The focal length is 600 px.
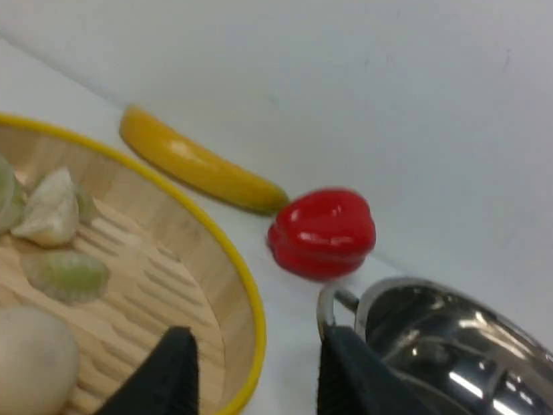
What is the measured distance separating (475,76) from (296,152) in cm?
17.3

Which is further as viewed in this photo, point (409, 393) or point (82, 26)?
point (82, 26)

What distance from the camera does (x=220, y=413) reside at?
0.260 m

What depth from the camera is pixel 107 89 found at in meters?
0.568

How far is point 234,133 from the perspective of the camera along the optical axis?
582 mm

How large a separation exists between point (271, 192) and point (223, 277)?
197 millimetres

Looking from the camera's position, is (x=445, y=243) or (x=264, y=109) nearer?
(x=264, y=109)

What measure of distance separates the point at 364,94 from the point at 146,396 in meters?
0.497

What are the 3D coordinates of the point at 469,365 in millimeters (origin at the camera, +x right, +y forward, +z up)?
(144, 457, -118)

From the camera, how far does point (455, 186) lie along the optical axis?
59.7 centimetres

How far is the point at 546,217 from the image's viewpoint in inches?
23.94

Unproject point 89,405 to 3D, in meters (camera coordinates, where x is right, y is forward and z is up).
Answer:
(-0.084, 0.266, -0.089)

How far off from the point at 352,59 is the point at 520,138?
0.569ft

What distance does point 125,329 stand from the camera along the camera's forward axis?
315mm

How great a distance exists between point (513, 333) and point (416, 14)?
10.71 inches

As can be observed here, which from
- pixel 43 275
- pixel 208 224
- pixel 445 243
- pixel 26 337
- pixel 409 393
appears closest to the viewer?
pixel 409 393

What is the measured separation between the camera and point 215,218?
20.16 inches

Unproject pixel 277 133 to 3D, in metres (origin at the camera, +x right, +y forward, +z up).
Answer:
(0.001, 0.581, 0.071)

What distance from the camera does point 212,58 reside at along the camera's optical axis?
0.547 meters

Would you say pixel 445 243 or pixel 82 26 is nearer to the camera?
pixel 82 26

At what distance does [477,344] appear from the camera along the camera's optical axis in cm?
46.3

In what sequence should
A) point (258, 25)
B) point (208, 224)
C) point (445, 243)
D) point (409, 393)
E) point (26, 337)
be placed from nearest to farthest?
1. point (409, 393)
2. point (26, 337)
3. point (208, 224)
4. point (258, 25)
5. point (445, 243)

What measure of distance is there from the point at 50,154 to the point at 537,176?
44.5 centimetres
